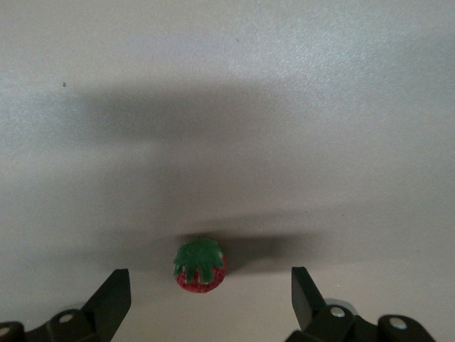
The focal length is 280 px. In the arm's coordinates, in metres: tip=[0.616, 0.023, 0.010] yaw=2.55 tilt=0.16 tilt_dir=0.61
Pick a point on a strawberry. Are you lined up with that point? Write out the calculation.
Strawberry: pixel (200, 268)
Spot straight below the gripper: (211, 272)
Gap right in the image ~ -0.005 m
Gap up in the image ~ 0.006 m
Image right, in the arm's axes = (cos(yaw), sin(yaw)) = (cos(2.55), sin(2.55)) = (-0.830, 0.558)
Image up, in the arm's axes = (-sin(yaw), cos(yaw)) = (-0.558, -0.830)
Move = gap right * image right + gap up * image up = -0.005 * (-0.830, 0.558) + 0.006 * (-0.558, -0.830) = (0.001, -0.008) m
Target = tip + move = (0.616, 0.023) + (0.001, -0.008) = (0.617, 0.015) m
Distance to move = sqrt(0.001**2 + (-0.008)**2) = 0.008 m
Lined up (within 0.02 m)? 0.008 < 0.02, so yes
